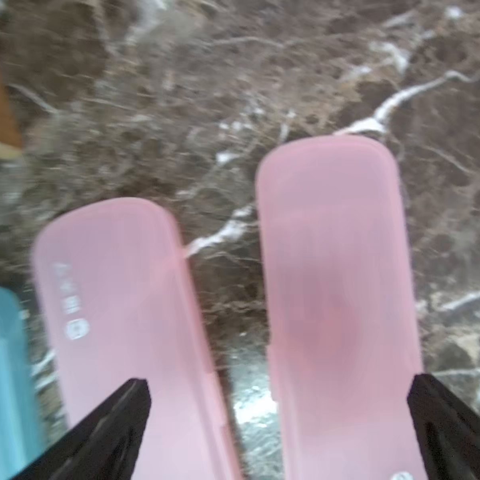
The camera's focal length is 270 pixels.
Q: How much more forward travel do the fingers need to be level with the pink pencil case seen at x=116, y=292?
A) 2.8 centimetres
B) 5.3 centimetres
C) 1.5 centimetres
A: B
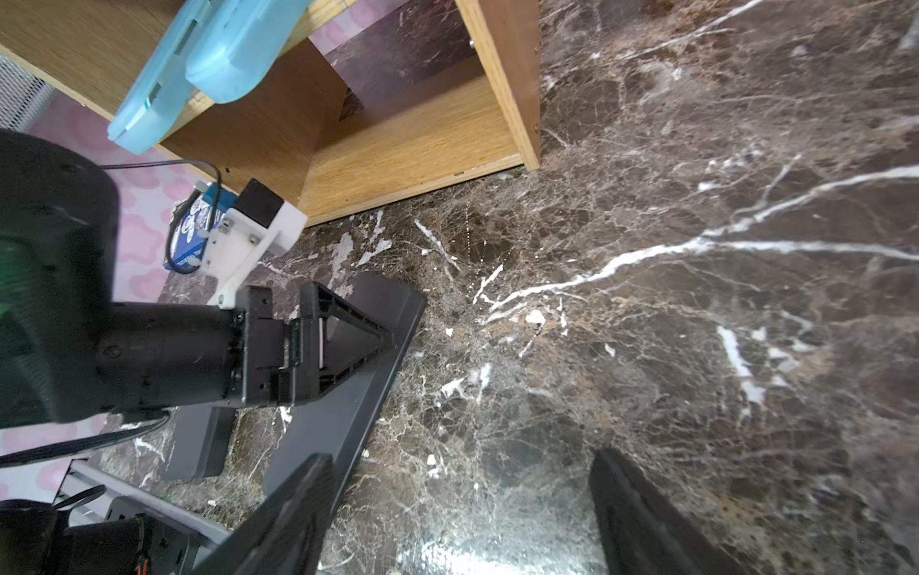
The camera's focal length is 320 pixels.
Q: How much more forward travel do the fingers need to be level with the blue lid seen at x=250, y=27?
A) 7.3 centimetres
B) 14.0 centimetres
C) 26.8 centimetres
A: B
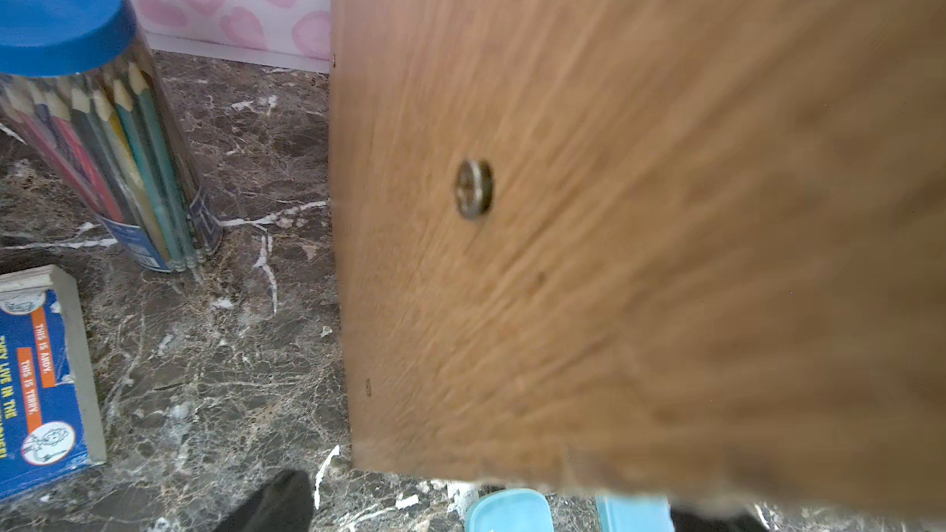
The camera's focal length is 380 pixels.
Q: How much more forward travel do the fingers need to be level with the blue lid seen at x=42, y=12?
A) 12.0 centimetres
B) 18.3 centimetres
C) 27.8 centimetres
A: A
